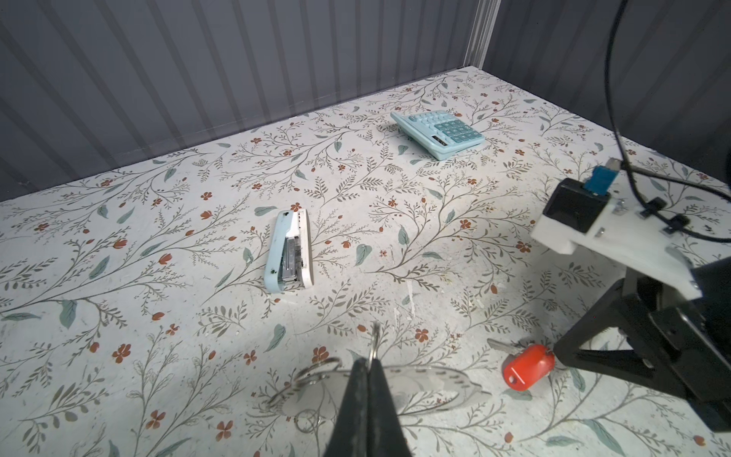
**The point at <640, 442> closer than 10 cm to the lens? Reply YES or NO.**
NO

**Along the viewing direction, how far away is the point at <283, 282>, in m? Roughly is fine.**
0.28 m

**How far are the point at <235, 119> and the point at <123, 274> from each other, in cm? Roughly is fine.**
34 cm

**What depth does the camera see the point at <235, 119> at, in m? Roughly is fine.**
0.52 m

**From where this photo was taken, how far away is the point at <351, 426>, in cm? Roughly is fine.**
7 cm

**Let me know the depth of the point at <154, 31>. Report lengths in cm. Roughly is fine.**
39 cm

